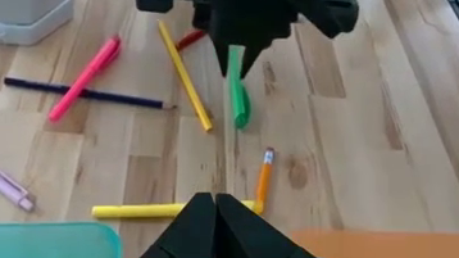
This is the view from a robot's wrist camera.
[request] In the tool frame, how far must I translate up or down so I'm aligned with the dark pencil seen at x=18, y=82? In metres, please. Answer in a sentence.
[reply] The gripper's vertical error to the dark pencil seen at x=18, y=82, expressed in its own frame, is 0.030 metres down.
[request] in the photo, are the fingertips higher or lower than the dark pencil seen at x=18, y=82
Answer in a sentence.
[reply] In the photo, the fingertips appear lower than the dark pencil seen at x=18, y=82.
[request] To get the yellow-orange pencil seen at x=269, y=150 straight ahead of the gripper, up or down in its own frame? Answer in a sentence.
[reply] You'd move down.
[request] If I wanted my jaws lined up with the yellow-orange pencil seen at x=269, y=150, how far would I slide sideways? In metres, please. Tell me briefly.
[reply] About 0.070 metres to the right.
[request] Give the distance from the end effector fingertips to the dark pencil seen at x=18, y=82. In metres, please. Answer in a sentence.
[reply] It's 0.358 metres.
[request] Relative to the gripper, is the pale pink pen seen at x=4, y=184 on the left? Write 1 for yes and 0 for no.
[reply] 1
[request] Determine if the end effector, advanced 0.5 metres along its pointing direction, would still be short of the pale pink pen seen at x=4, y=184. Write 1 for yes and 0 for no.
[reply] 0
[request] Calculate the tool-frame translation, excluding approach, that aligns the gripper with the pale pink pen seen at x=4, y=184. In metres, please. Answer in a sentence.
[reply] The gripper should go 0.159 metres to the left and 0.095 metres down.
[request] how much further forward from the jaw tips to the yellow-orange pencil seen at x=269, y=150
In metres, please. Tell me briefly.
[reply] 0.266 metres ahead.
